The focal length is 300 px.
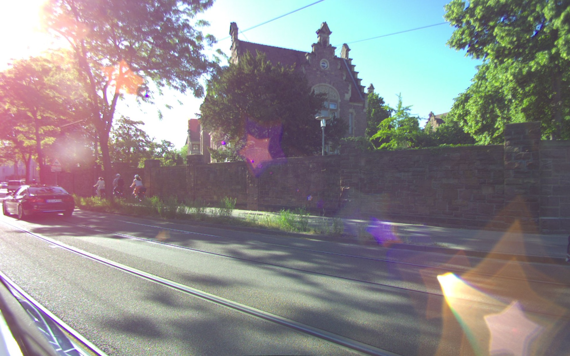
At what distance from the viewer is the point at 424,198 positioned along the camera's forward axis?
9.08m

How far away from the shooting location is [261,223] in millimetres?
9477

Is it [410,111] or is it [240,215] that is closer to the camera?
[240,215]

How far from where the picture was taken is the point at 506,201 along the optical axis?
25.7ft

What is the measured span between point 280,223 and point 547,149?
7.07 m

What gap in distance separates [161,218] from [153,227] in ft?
4.53

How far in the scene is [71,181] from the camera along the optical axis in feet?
93.2

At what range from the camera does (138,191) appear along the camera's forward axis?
1798 centimetres

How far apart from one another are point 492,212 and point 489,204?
0.23 meters

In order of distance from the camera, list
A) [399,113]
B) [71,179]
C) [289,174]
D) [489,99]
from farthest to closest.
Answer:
[399,113]
[71,179]
[489,99]
[289,174]

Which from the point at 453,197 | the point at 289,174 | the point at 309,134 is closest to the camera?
the point at 453,197

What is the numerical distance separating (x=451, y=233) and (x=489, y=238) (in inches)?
32.7

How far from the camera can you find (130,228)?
10191 mm

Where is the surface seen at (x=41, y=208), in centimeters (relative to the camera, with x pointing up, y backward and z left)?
(-118, -1131, 914)

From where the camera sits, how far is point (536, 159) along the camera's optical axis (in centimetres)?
738

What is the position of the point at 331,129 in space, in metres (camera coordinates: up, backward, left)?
(3.05, -19.39, -3.35)

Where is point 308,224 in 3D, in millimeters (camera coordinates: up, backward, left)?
(-1303, -8428, -790)

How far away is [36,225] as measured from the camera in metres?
10.9

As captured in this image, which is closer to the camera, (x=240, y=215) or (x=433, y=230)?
(x=433, y=230)

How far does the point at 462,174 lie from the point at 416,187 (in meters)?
1.30

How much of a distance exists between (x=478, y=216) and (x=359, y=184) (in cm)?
353

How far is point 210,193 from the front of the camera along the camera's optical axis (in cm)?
1547
